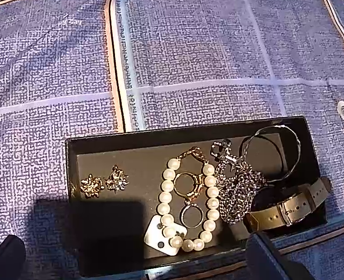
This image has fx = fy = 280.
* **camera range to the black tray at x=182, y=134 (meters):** 0.204
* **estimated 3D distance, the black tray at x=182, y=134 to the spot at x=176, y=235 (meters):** 0.078
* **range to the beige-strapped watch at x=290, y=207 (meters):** 0.179
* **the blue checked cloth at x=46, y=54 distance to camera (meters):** 0.225
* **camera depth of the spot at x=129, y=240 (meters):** 0.201
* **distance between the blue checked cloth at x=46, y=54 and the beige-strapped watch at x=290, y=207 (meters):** 0.237
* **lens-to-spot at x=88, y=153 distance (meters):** 0.215
